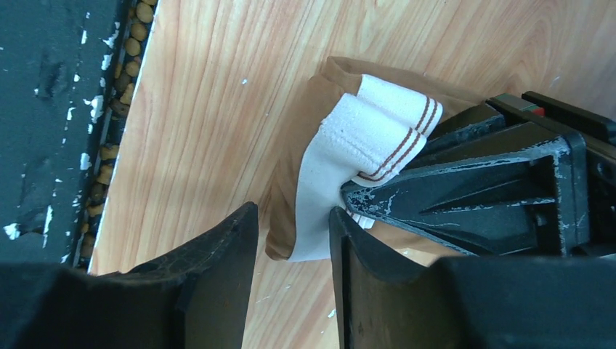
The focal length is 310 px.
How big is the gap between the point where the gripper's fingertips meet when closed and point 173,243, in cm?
6.0

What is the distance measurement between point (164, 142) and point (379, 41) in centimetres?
10.4

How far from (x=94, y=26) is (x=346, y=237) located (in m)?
0.115

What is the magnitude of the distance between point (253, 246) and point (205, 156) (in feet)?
0.154

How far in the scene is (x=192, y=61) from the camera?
0.122 m

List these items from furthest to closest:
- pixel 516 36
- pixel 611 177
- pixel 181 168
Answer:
pixel 516 36, pixel 181 168, pixel 611 177

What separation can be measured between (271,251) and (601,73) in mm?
217

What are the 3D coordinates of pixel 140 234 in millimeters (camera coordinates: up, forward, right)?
(-29, 144, -76)

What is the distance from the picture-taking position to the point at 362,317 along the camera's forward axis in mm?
70

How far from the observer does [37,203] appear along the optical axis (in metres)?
0.127

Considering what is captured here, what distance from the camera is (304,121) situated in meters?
0.131

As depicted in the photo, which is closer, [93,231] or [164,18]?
[164,18]

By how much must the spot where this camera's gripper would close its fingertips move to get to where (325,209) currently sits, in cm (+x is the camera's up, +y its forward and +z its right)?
(0.1, -0.9, 1.5)

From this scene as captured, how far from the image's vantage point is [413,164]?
129 mm

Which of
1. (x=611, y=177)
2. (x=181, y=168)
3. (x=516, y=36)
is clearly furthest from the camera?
(x=516, y=36)

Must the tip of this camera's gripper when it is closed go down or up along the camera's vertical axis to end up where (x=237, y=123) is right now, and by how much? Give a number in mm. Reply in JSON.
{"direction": "up", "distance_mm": 40}

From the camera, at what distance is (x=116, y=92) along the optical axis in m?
0.121

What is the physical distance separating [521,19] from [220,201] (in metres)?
0.174

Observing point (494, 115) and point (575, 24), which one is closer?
point (494, 115)

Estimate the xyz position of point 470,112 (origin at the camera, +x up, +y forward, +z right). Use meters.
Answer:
(0.029, 0.150, 0.080)

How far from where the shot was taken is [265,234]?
6.38 inches

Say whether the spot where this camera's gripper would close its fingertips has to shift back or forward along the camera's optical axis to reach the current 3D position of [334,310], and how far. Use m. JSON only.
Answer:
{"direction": "forward", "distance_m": 0.048}

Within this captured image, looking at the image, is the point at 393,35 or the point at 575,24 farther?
the point at 575,24

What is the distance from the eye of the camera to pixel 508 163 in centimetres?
12.1

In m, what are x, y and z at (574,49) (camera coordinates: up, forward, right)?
(0.068, 0.171, 0.149)

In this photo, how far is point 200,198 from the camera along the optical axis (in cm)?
14.5

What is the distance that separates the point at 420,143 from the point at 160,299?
0.330 feet
